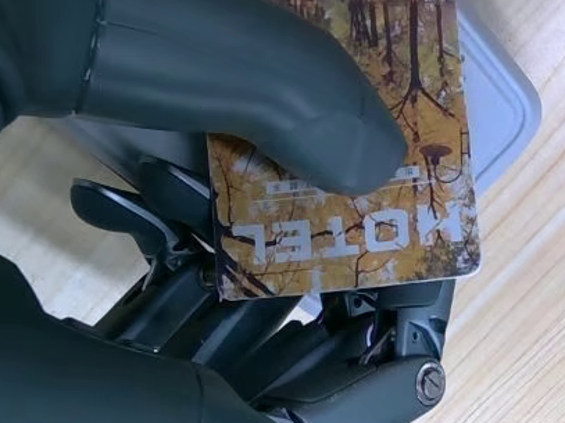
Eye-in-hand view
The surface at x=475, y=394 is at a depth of 213 mm.
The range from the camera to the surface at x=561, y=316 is 204 mm.
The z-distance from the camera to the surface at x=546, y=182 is 191 mm.
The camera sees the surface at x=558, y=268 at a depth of 199 mm.
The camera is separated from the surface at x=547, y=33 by 177 mm.
